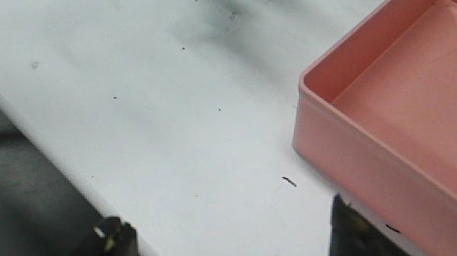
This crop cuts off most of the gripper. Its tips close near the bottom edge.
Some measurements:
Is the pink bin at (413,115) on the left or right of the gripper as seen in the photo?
right
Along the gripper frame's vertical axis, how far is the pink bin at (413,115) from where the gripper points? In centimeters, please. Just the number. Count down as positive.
9.3
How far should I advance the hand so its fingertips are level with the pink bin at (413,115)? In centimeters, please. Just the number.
35.1
